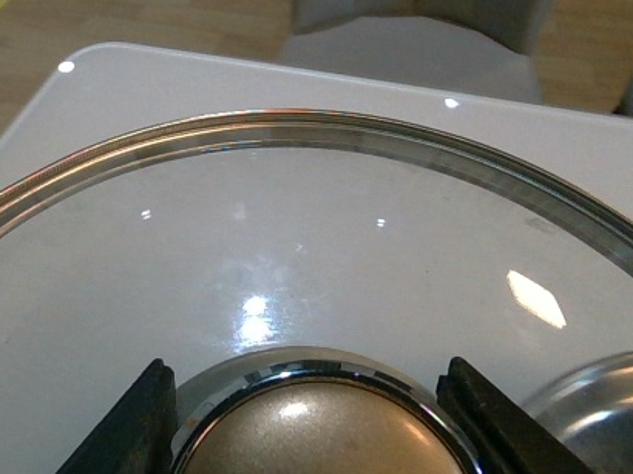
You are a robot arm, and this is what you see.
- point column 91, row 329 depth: 6.9 inches
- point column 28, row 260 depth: 6.4 inches
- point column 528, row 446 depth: 3.1 inches
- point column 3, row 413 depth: 6.2 inches
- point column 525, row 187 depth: 7.1 inches
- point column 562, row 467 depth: 3.0 inches
